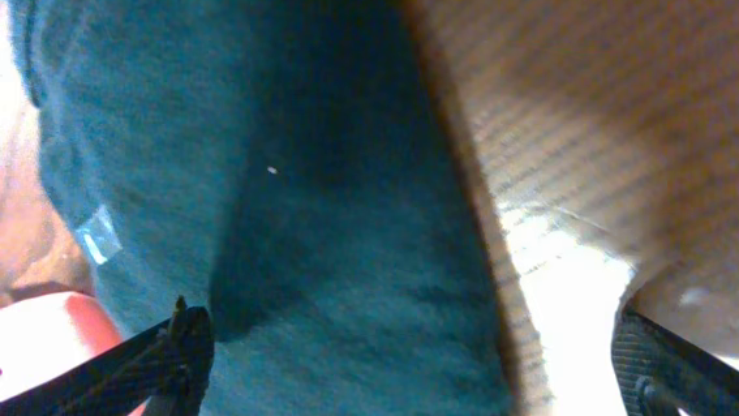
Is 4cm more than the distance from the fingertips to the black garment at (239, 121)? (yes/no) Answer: no
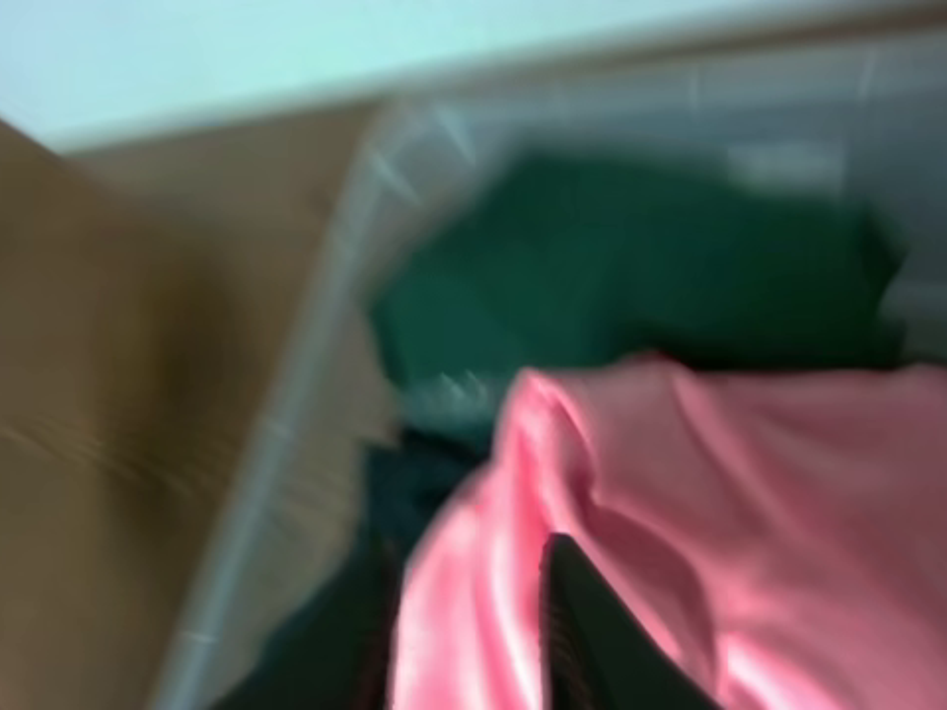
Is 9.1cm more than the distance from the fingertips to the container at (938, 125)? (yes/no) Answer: no
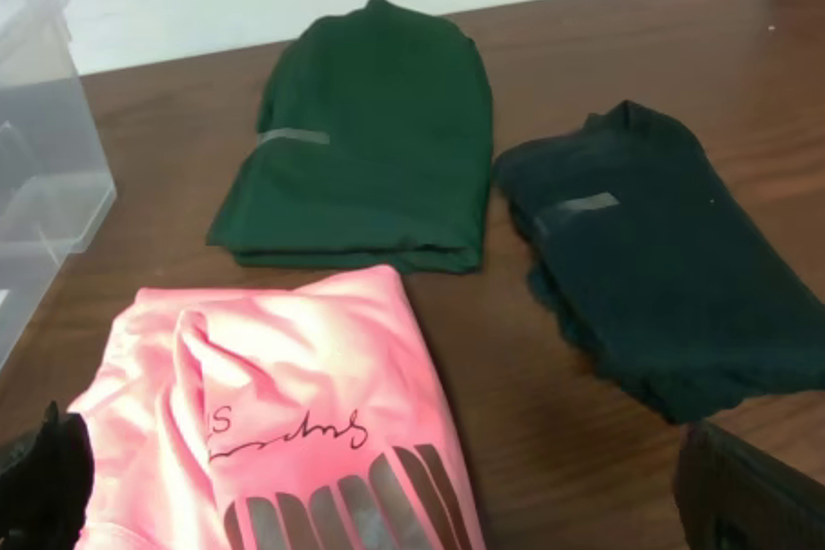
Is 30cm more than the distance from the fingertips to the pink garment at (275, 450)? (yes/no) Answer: yes
